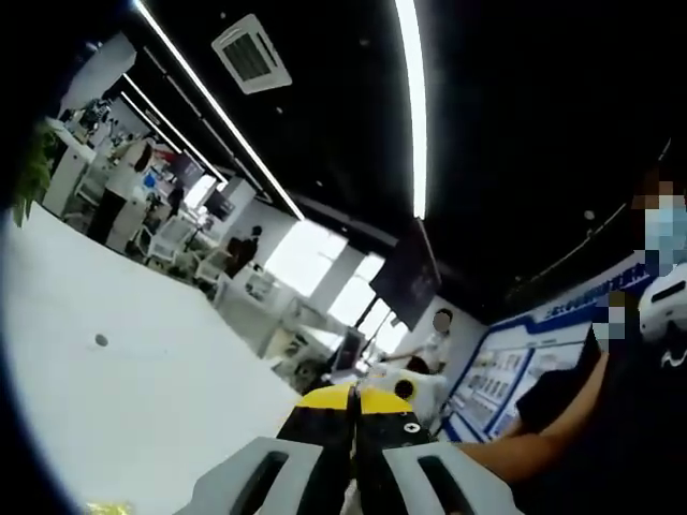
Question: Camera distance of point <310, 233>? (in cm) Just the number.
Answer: 581

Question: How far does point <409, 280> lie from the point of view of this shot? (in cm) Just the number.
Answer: 102

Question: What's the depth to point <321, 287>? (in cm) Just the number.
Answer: 531

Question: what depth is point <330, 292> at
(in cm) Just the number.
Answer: 524

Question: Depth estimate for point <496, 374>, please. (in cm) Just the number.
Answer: 243

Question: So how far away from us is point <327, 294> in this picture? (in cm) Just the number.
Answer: 523

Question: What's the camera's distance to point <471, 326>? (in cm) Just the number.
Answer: 428

